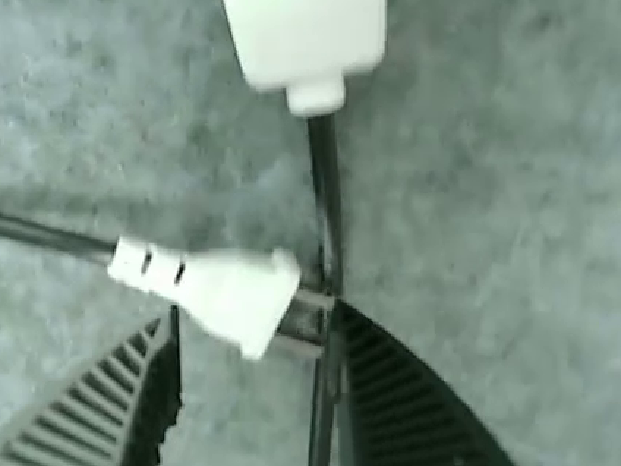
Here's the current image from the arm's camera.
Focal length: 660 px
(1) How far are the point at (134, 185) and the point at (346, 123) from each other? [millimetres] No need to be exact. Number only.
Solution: 49
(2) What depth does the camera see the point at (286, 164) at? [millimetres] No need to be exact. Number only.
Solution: 147
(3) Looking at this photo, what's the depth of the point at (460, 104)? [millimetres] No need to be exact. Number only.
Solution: 146
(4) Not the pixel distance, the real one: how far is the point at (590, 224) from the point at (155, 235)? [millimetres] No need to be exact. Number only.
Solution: 100
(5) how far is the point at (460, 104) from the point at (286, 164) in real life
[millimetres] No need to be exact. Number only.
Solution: 39
